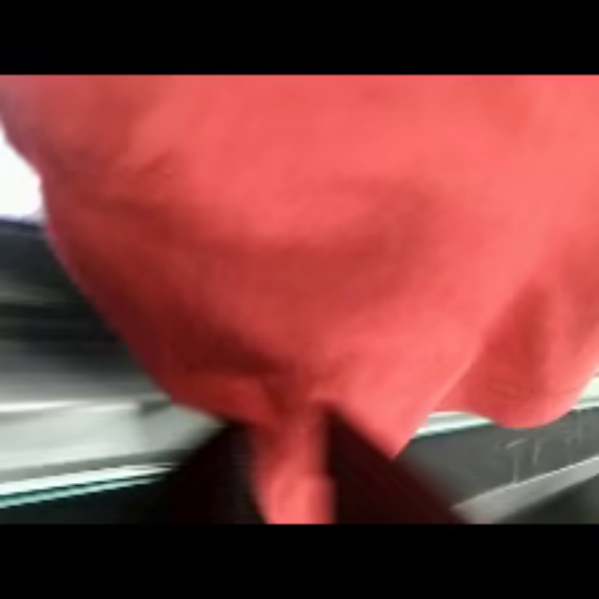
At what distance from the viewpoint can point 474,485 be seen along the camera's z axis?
0.336 meters

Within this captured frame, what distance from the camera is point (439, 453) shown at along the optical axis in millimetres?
329
